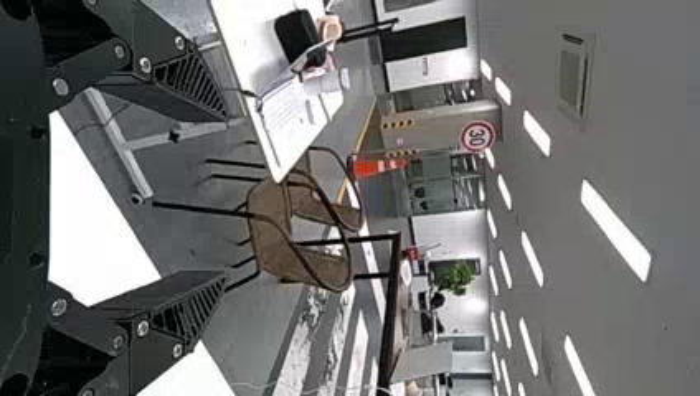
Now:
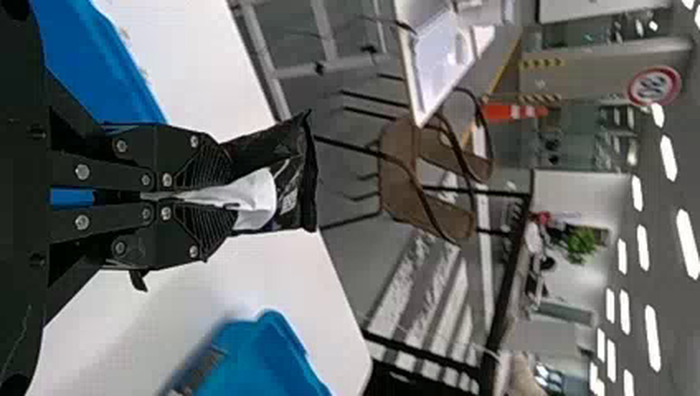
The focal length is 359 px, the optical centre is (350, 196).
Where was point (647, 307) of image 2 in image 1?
[520, 319]
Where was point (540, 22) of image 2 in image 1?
[390, 91]
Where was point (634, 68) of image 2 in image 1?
[462, 123]
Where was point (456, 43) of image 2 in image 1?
[306, 108]
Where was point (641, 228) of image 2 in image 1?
[501, 253]
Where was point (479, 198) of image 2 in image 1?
[365, 249]
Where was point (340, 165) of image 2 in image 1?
[215, 233]
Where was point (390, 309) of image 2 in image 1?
[290, 377]
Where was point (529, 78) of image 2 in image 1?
[389, 137]
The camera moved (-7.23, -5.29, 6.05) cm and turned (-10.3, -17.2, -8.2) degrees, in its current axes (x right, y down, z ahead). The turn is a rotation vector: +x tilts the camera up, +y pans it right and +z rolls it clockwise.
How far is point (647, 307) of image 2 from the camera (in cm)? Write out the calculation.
Same point in image 1: (520, 319)
Lens distortion: small
With the camera's turn undone = (520, 319) rotated by (10.3, 17.2, 8.2) degrees = (644, 302)
Shift in y = 302 - 307 = -5 px, too small to triangulate
Depth: about 656.5 cm
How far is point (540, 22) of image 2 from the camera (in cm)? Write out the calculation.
Same point in image 1: (390, 91)
Lens distortion: small
With the camera's turn undone = (390, 91) rotated by (10.3, 17.2, 8.2) degrees = (537, 19)
Shift in x = 537 - 540 = -3 px, too small to triangulate
Depth: about 819.4 cm
